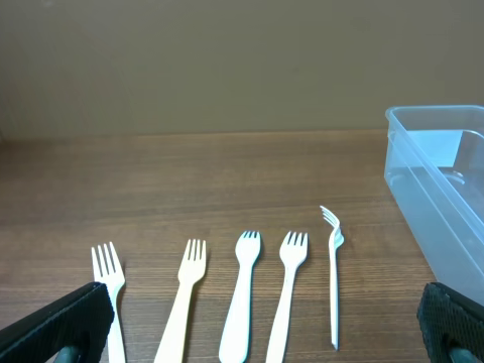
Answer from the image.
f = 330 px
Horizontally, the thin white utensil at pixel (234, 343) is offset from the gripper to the left.
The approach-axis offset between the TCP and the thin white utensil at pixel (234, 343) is 11 cm.
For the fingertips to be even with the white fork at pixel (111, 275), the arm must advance 18 cm.
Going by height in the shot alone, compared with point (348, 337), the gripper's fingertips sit higher.
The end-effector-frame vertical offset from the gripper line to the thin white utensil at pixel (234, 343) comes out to 16 cm down.
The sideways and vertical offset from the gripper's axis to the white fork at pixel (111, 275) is 16 cm left and 15 cm down.
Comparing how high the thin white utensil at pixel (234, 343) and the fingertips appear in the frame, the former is lower.
